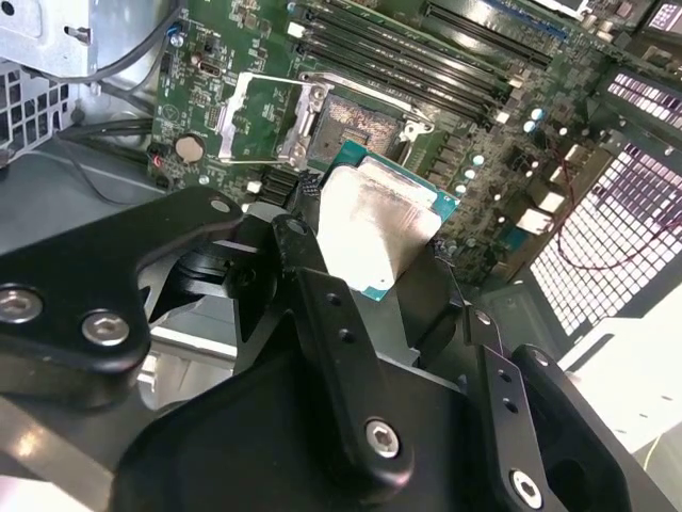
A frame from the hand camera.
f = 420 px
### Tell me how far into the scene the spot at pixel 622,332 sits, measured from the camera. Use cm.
23.7

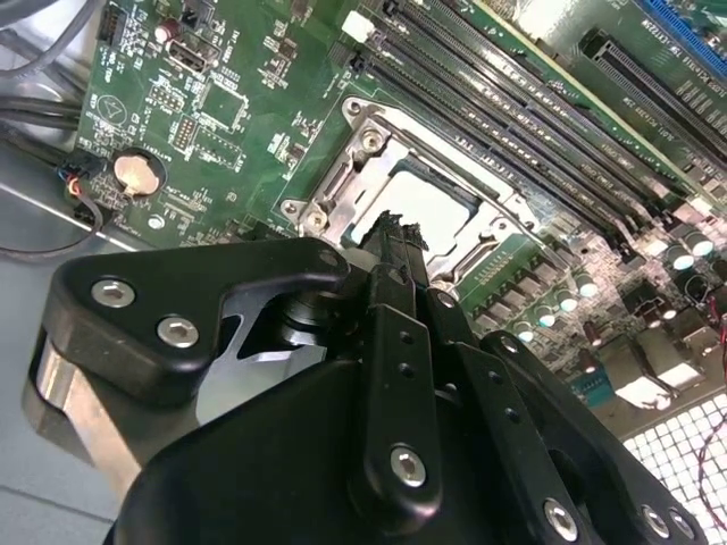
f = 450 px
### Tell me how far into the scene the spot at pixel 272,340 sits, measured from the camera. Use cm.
10.6

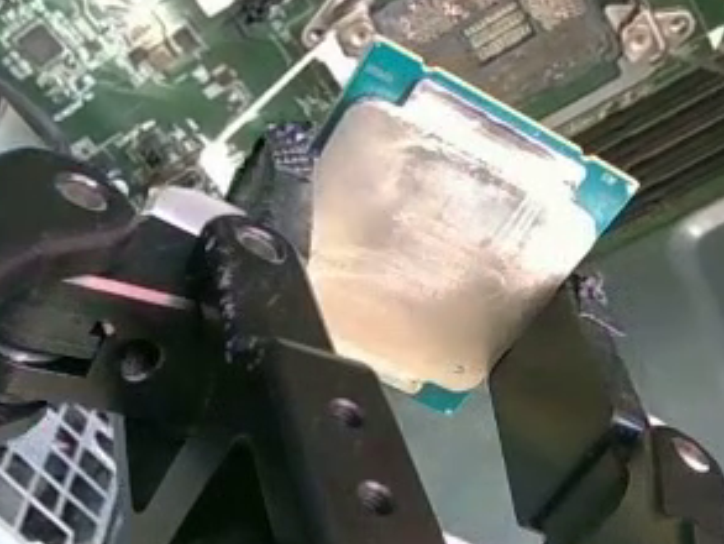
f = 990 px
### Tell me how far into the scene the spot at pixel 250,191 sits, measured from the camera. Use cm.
14.0

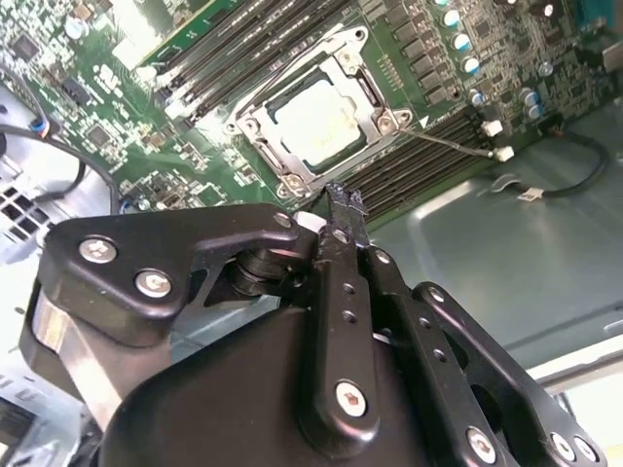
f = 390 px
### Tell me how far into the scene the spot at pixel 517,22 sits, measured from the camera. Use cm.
21.1

